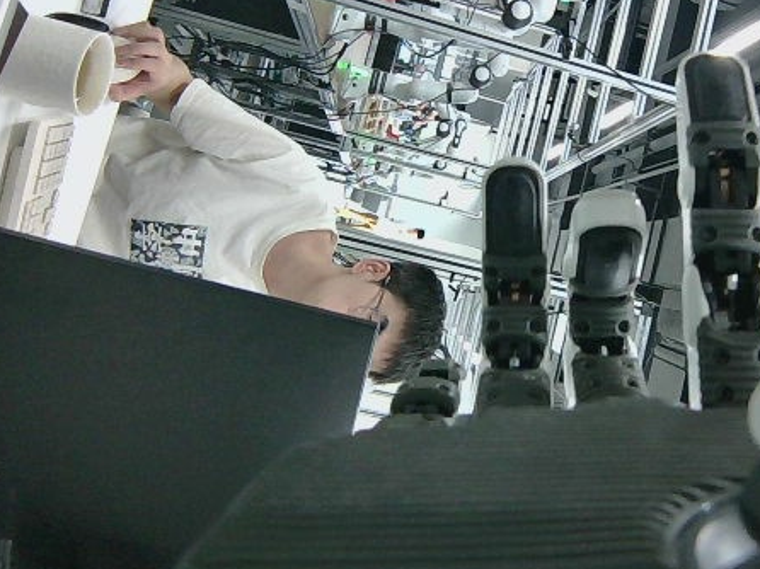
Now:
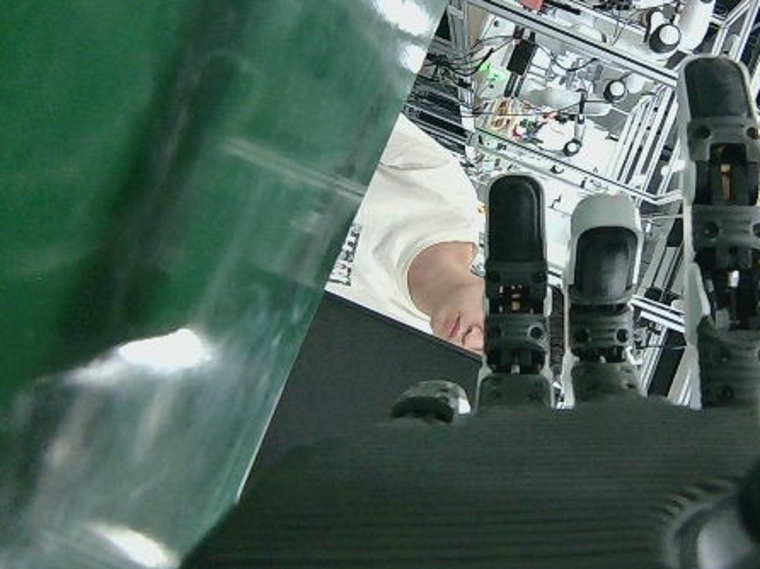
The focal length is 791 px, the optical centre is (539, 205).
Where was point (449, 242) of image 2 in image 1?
[302, 232]
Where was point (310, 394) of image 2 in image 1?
[110, 372]
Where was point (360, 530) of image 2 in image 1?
on the gripper
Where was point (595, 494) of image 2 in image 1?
on the gripper
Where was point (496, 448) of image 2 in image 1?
on the gripper
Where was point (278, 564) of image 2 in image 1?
on the gripper
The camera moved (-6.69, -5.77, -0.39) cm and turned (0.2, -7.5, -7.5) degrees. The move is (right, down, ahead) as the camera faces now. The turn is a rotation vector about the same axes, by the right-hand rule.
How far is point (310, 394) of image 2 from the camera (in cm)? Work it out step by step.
In image 1: (110, 372)
Lens distortion: small
Corrected for the turn = (110, 372) rotated by (-0.2, 7.5, 7.5) degrees = (219, 317)
Parallax in x = 219 - 310 = -91 px
Pixels from centre = 219 - 539 = -320 px
Depth = (focal length * move right - pixels from centre * move ahead) / parallax = (791 * (-6.69) - (-320) * (-0.39)) / (-91) = (-5291.79 - 124.8) / (-91) = -5416.59 / (-91) = 59.5 cm
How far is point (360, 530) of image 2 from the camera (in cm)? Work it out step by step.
In image 1: it moves with the camera, so can't triangulate
Depth: about 9.0 cm
